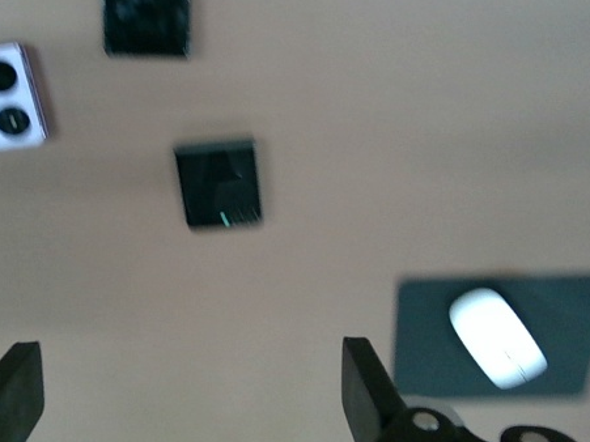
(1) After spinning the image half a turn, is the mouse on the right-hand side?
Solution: no
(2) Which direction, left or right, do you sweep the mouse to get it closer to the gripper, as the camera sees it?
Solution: left
